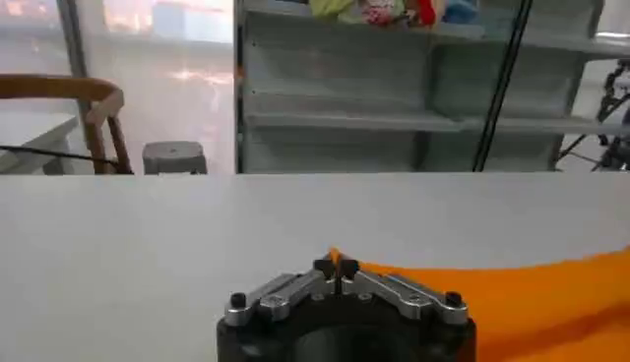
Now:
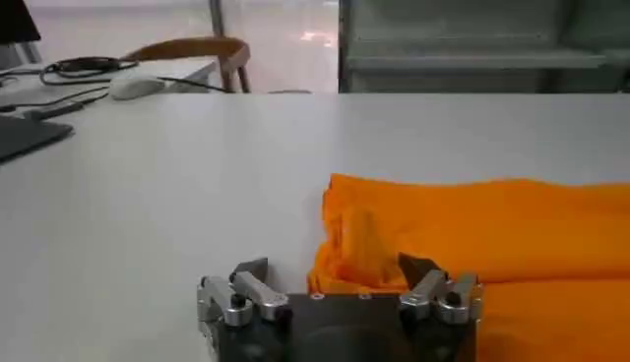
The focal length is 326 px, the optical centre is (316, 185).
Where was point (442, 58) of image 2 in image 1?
[339, 117]
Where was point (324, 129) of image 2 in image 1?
[259, 239]
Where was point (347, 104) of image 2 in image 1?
[276, 192]
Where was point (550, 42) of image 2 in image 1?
[421, 107]
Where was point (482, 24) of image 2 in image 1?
[366, 85]
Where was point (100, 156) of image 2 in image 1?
out of view
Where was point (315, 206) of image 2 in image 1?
out of view
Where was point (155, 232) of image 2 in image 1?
out of view
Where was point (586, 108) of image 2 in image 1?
[502, 191]
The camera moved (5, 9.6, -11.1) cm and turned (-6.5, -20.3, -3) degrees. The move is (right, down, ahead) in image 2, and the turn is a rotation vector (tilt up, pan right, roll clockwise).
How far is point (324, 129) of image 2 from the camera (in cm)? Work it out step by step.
In image 1: (259, 239)
Lens distortion: small
With the camera's turn undone = (259, 239) rotated by (6.5, 20.3, 3) degrees = (374, 201)
Disparity in y = 201 - 129 = 72 px
Pixels from centre = 201 - 185 = 16 px
Depth = (focal length * move down - pixels from centre * move ahead) / disparity = (326 * 9.6 - 16 * (-11.1)) / 72 = (3129.6 - (-177.6)) / 72 = 3307.2 / 72 = 45.9 cm
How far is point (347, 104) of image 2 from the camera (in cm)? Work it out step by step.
In image 1: (276, 192)
Lens distortion: small
With the camera's turn undone = (276, 192) rotated by (6.5, 20.3, 3) degrees = (394, 155)
Disparity in y = 155 - 104 = 51 px
Pixels from centre = 155 - 185 = -30 px
Depth = (focal length * move down - pixels from centre * move ahead) / disparity = (326 * 9.6 - (-30) * (-11.1)) / 51 = (3129.6 - 333) / 51 = 2796.6 / 51 = 54.8 cm
